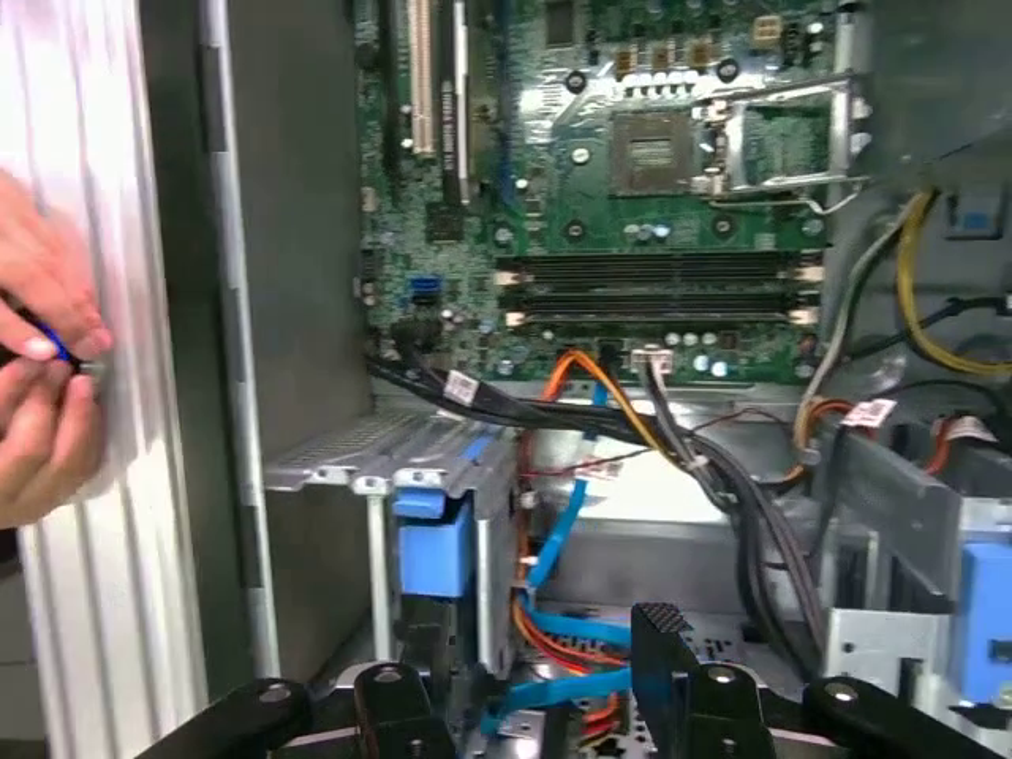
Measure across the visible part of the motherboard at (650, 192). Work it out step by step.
Actual size: about 24.4 cm
Edges: (362, 192), (837, 192)
Size in pixels = 837 - 362 = 475 px
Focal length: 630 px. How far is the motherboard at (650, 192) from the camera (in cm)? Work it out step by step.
Depth = focal length * actual size / size in pixels = 630 * 24.4 / 475 = 32.4 cm
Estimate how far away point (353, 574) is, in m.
0.35
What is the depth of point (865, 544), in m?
0.26
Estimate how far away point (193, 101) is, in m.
0.20
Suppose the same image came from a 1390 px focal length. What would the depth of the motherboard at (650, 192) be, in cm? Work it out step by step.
Depth = focal length * actual size / size in pixels = 1390 * 24.4 / 475 = 71.4 cm
